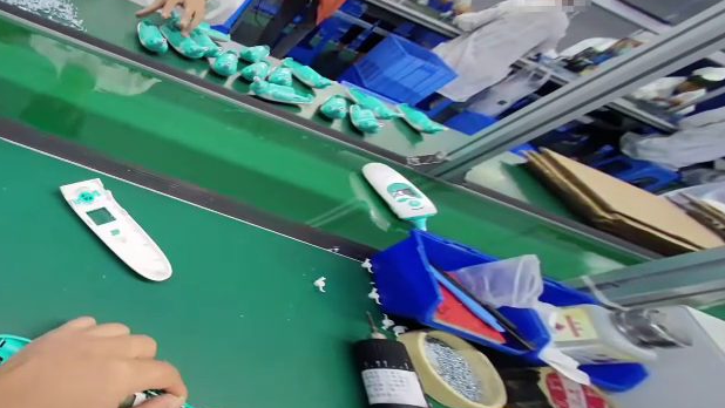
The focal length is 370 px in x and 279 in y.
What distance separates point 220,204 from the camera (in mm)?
397

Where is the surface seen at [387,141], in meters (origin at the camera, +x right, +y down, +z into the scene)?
(0.047, -0.172, 0.994)

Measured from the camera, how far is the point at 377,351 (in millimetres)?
363

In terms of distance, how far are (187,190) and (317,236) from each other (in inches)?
6.35

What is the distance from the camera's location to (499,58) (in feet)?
12.894

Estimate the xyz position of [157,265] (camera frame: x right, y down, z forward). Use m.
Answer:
(-0.127, 0.061, 0.270)

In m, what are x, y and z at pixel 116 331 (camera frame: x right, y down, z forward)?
(-0.113, 0.097, 0.183)

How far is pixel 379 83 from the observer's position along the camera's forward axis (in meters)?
3.426

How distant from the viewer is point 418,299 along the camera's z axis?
1.381 feet

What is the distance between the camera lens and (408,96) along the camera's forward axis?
11.538 ft

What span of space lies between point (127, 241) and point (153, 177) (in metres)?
0.112

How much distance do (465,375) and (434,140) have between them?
758 mm

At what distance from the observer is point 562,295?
0.583 meters

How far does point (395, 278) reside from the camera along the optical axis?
46.3 cm

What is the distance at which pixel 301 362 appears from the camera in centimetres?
32.5
